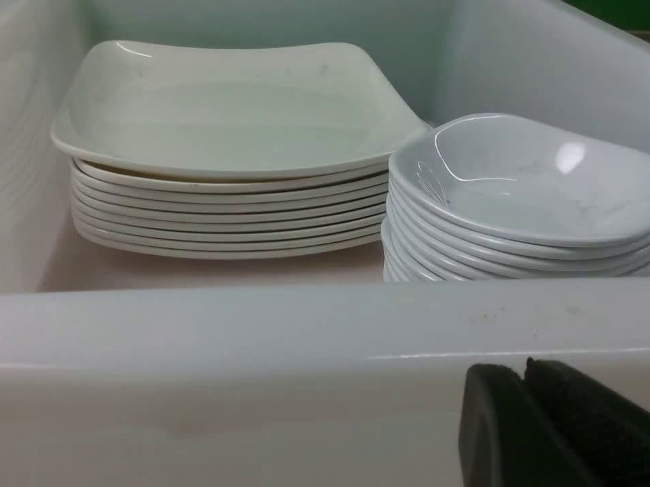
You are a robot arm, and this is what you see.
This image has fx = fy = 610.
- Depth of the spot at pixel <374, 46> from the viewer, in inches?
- The depth is 23.2 inches.
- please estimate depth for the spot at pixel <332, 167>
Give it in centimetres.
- 35.4 centimetres, roughly.
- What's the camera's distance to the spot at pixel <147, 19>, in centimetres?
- The spot at pixel <147, 19> sits about 54.5 centimetres away.
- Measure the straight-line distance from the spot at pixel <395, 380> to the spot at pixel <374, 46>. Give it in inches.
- It's about 20.0 inches.
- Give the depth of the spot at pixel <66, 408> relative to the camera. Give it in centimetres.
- It's about 12.5 centimetres away.
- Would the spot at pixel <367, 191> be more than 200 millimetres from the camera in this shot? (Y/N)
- Y
